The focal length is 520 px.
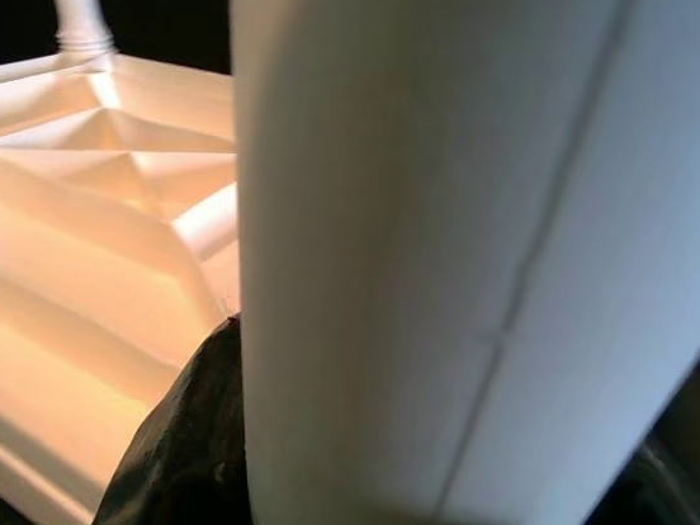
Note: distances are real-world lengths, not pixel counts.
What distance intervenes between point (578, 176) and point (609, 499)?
0.040m

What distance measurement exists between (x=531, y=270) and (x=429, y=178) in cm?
1.3

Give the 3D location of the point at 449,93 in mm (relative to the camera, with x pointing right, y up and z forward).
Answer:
(8, 13, 41)

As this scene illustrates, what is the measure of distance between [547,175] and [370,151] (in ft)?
0.051

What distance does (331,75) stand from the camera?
42 millimetres

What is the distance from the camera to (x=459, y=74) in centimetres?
4.0

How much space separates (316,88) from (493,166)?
1.7 centimetres

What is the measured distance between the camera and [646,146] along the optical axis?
4.5 centimetres

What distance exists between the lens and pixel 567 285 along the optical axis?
48mm

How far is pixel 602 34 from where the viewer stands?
0.133 ft

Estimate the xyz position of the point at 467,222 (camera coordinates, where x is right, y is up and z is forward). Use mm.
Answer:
(10, 3, 46)

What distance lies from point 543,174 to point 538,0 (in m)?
0.014

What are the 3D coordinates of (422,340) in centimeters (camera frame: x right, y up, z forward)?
(0.7, -0.8, 5.0)

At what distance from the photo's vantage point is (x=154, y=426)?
6.4 cm

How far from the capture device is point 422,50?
0.040 m

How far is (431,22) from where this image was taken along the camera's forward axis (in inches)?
1.53

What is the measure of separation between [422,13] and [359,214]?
17 millimetres

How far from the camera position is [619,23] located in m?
0.040
